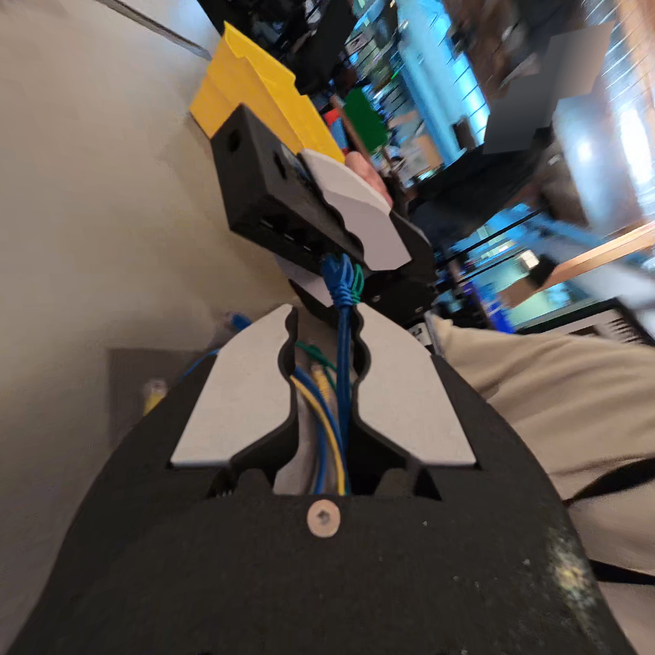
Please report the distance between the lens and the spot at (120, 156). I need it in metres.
0.235
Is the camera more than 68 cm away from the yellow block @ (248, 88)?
no
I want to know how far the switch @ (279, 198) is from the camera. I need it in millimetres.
105
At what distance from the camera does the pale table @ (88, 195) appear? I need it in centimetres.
19.9
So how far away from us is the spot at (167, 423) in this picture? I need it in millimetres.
70
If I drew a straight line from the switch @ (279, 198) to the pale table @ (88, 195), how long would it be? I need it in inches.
7.3
